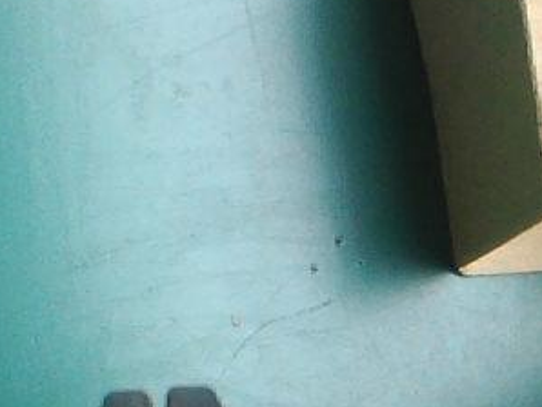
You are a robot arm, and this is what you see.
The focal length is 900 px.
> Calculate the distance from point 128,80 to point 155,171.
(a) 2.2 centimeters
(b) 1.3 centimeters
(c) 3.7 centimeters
(c)
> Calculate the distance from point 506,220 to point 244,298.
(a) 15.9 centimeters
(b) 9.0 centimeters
(b)
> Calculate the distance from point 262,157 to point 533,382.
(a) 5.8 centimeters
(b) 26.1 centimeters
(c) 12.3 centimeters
(c)
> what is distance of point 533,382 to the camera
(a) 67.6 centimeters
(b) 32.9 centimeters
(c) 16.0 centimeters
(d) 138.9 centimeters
(b)
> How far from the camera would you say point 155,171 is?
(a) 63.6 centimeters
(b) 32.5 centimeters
(b)
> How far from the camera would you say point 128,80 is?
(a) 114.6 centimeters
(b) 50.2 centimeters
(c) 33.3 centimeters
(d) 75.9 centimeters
(c)
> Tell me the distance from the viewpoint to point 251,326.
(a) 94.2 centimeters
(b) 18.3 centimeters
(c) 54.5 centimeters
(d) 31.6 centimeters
(d)
